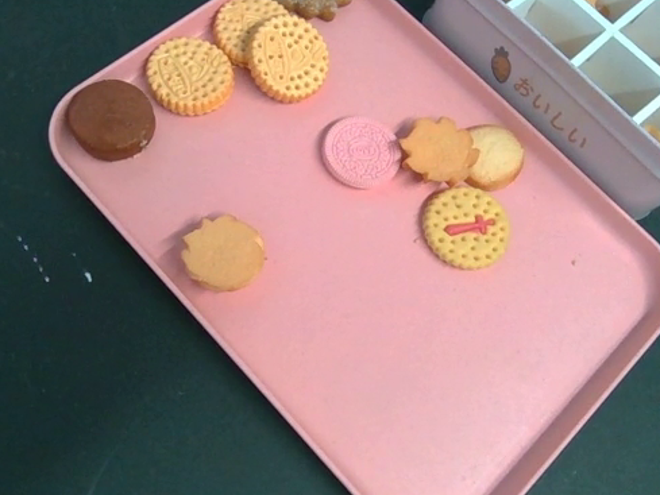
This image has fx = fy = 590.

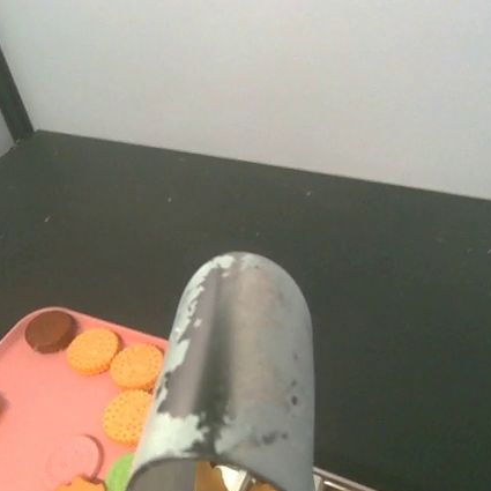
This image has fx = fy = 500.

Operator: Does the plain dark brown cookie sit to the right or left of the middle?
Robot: left
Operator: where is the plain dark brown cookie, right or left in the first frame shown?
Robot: left
